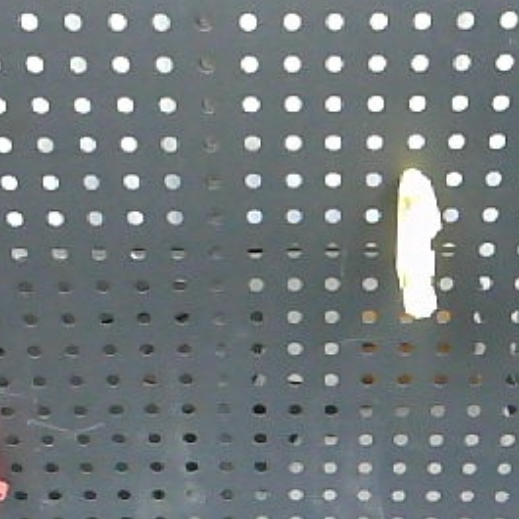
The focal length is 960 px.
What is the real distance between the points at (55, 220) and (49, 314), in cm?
4.5
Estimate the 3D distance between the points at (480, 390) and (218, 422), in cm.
11.7
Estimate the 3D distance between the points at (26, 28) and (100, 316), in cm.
12.2
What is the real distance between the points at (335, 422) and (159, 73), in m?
0.17
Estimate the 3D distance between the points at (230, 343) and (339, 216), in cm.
7.5
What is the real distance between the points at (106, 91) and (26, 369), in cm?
13.2
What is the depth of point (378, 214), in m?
0.39
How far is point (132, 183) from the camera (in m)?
0.38
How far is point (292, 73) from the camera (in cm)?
36.0
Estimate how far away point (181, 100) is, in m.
0.36
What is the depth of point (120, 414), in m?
0.43
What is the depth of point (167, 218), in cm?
38.6
